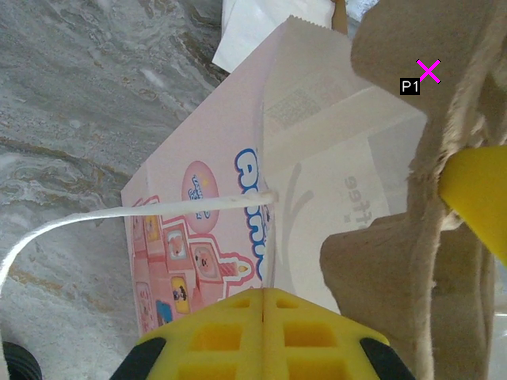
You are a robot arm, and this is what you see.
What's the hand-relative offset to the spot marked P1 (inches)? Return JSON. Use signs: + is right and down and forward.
{"right_in": 1.6, "down_in": -2.6, "forward_in": 0.6}
